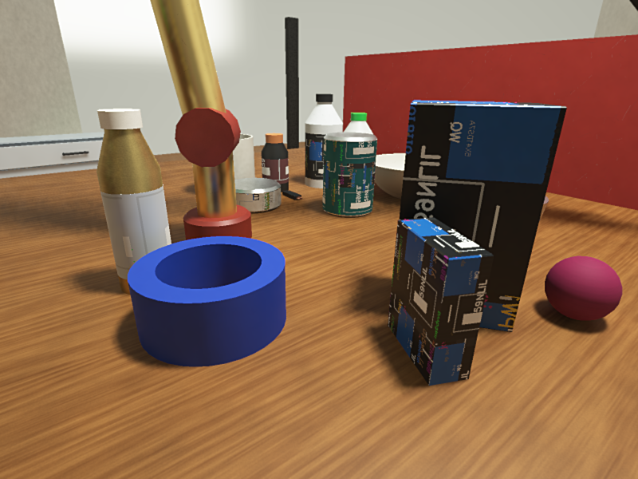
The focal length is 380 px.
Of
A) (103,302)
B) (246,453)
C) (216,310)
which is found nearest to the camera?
(246,453)

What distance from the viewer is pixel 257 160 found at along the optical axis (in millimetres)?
932

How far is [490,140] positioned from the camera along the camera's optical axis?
0.796 ft

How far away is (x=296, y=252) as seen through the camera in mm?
419

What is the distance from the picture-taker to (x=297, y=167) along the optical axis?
86.5 centimetres

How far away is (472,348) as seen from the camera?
0.230 meters

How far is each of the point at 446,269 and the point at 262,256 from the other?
5.66 inches

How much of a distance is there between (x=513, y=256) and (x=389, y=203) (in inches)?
13.50

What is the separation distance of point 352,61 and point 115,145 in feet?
3.259

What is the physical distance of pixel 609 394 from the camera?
22.9 centimetres

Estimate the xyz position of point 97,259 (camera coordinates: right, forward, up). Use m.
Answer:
(-0.231, 0.395, -0.021)

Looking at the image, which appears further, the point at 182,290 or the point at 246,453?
the point at 182,290

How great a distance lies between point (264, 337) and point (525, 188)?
0.201m

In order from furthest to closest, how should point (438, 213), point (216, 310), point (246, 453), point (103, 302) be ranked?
point (103, 302), point (438, 213), point (216, 310), point (246, 453)

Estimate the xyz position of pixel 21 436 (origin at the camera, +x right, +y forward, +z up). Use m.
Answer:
(-0.155, 0.197, -0.102)

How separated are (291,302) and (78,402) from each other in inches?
6.30

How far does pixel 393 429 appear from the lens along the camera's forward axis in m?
0.204

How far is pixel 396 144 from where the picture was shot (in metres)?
1.071

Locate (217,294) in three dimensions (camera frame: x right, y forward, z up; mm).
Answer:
(-64, 238, -35)

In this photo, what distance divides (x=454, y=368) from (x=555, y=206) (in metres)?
0.488

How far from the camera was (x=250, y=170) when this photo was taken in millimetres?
622

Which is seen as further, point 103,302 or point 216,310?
point 103,302

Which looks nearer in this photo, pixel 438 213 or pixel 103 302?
pixel 438 213
